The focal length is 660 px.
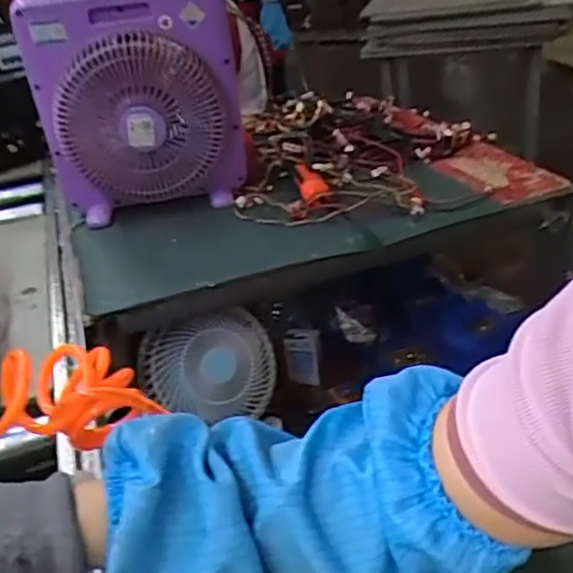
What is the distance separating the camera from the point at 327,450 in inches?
14.32

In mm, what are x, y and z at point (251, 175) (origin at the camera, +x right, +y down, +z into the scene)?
(-61, -193, 1144)

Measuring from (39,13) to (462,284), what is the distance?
127.8 cm

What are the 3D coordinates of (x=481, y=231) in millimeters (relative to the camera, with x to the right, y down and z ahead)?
(298, -85, 1001)

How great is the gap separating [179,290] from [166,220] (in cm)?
21.3

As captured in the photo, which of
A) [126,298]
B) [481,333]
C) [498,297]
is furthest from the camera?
[498,297]

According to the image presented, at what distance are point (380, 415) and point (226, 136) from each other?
78.1cm

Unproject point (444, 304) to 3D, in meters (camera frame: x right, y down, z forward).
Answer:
(0.305, 0.034, 1.270)

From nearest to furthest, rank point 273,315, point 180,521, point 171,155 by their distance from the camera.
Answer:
point 180,521, point 171,155, point 273,315

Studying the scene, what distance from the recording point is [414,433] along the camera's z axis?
339 mm

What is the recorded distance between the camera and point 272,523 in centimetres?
32.9

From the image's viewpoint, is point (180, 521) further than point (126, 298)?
No

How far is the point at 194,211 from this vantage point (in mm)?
1056

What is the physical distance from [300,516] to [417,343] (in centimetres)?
98.0

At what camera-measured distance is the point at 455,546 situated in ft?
1.05

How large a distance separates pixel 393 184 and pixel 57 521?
820mm

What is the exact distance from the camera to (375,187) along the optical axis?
1033 millimetres

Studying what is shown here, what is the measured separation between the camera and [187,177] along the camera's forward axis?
1.05 m

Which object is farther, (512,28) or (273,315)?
(512,28)

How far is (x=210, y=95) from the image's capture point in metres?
0.96

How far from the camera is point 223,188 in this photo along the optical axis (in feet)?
3.59

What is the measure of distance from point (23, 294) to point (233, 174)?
1.253 feet

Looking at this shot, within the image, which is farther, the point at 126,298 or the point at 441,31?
the point at 441,31
